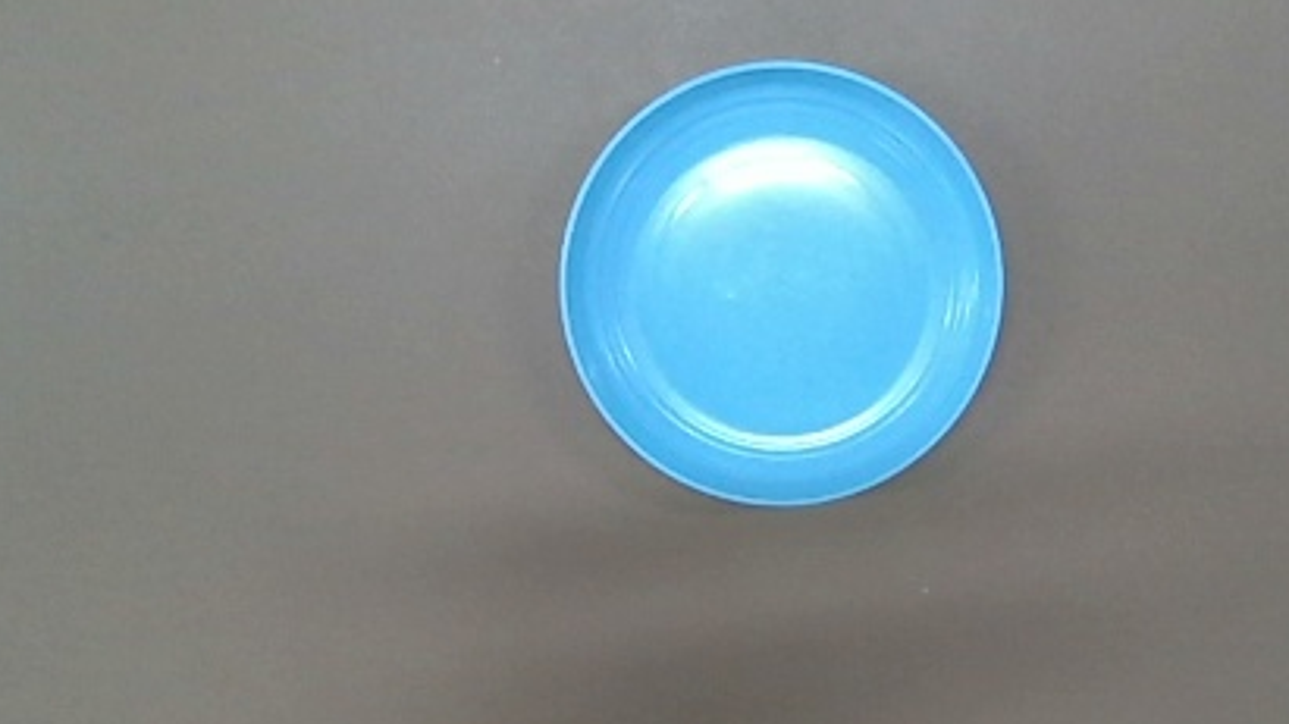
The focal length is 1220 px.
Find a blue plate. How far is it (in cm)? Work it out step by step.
Location: (779, 286)
Edges: (559, 285), (1005, 285)
Size in the image = 1005 - 559 = 446 px
Actual size ≈ 19.9 cm
Distance from the camera = focal length · actual size / size in the image = 1220 · 19.9 / 446 = 54.4 cm
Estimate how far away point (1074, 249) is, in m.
0.56
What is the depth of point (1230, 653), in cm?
60.2
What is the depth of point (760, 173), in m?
0.55
